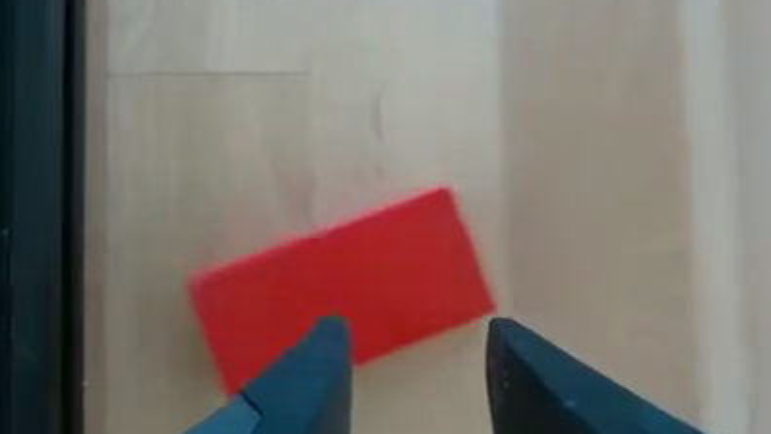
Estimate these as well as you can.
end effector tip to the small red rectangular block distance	0.029m
